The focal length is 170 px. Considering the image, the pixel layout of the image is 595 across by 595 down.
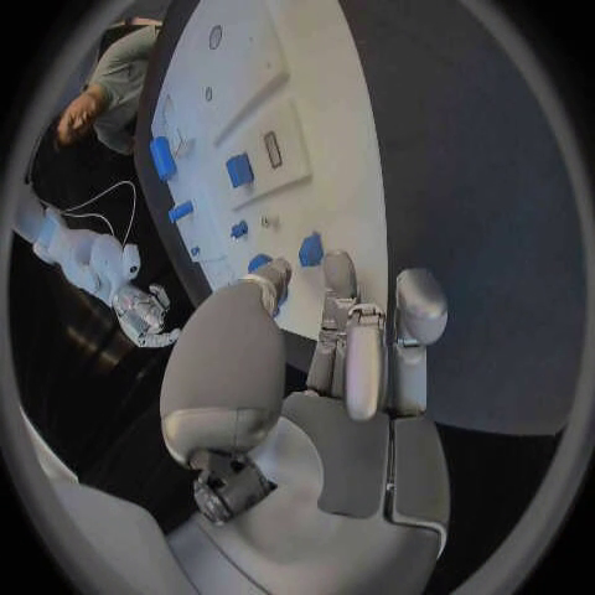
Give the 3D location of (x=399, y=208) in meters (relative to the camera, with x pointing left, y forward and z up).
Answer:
(-0.067, 0.095, 0.048)

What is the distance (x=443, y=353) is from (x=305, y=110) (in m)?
0.209

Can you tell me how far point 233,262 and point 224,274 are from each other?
0.054 meters

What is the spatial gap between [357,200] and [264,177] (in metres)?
0.082

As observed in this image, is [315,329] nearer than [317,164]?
No

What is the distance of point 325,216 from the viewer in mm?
129

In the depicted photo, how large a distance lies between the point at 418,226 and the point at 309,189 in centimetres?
8.5

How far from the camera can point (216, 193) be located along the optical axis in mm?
180

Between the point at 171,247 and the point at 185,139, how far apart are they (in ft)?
1.239

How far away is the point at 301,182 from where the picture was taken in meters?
0.124

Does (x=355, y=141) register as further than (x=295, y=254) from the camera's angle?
No

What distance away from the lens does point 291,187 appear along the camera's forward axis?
0.131m

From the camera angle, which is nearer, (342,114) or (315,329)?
(342,114)

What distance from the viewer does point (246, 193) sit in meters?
0.154

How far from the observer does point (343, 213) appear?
0.393ft

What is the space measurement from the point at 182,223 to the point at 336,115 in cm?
31.0

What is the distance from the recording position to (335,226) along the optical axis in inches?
5.09

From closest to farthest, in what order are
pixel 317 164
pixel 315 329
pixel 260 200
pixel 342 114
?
pixel 342 114
pixel 317 164
pixel 260 200
pixel 315 329

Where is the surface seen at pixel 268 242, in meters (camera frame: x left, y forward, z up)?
(0.036, 0.181, 0.049)

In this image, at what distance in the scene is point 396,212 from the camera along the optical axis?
0.098 metres

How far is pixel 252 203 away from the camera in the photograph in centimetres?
16.5

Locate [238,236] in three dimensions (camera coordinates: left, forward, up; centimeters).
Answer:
(7.4, 18.6, 5.8)

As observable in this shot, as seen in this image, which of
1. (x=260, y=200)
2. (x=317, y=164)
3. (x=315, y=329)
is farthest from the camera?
(x=315, y=329)
